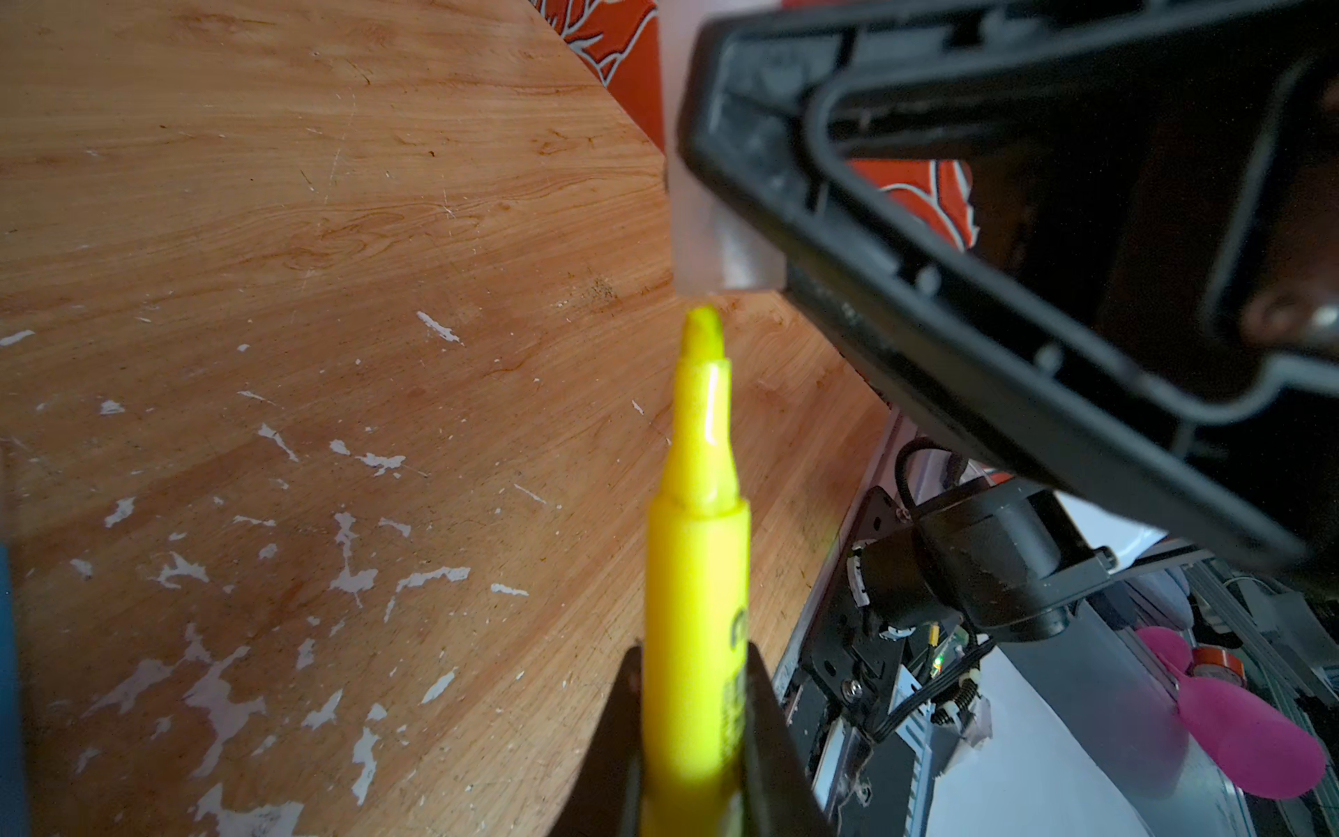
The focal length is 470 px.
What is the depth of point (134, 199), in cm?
24.0
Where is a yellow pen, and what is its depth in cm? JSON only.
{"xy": [694, 652], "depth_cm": 6.2}
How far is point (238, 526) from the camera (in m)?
0.198
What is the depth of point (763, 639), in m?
0.305
